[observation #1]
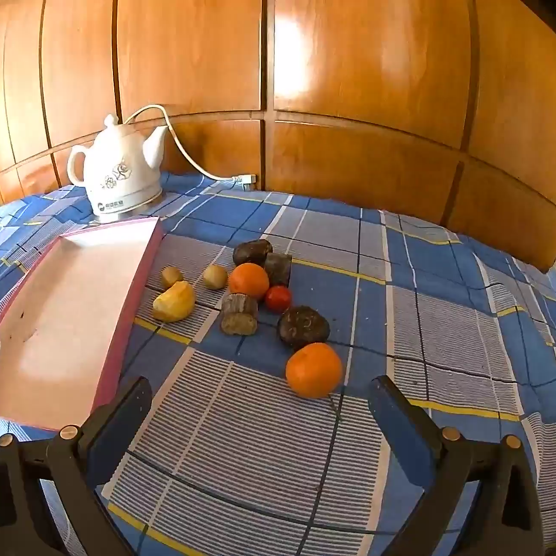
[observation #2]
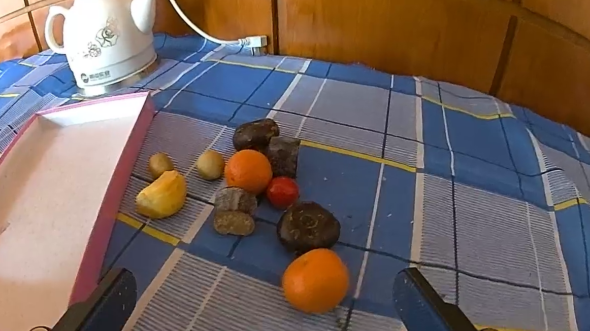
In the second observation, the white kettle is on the left.
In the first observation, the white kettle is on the left.
